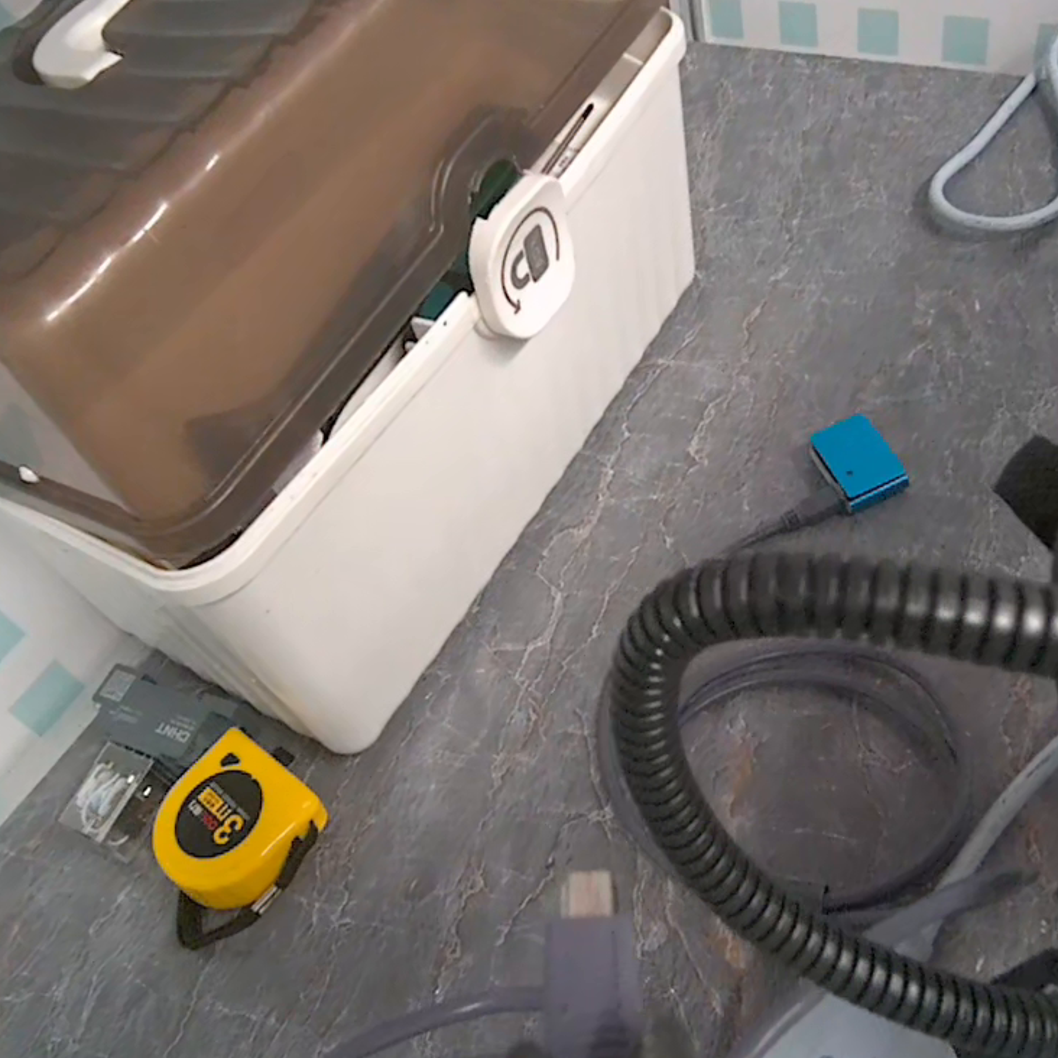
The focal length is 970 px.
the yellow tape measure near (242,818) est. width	5.8 cm
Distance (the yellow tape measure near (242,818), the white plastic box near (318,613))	9.0 cm
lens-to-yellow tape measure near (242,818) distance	37.0 cm
